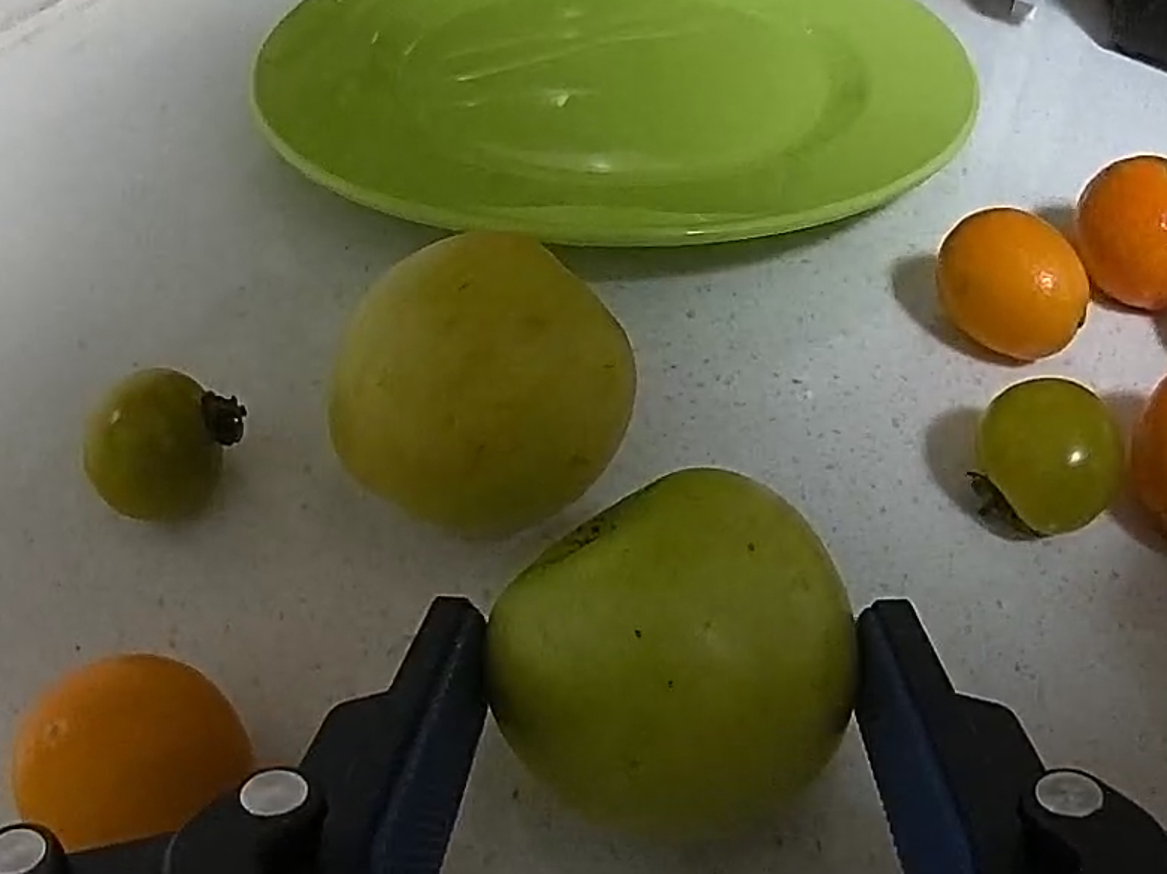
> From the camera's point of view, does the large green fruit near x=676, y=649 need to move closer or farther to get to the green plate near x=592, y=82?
farther
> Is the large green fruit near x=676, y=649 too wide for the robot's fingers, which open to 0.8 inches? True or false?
true
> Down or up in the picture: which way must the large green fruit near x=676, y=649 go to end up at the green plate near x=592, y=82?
up
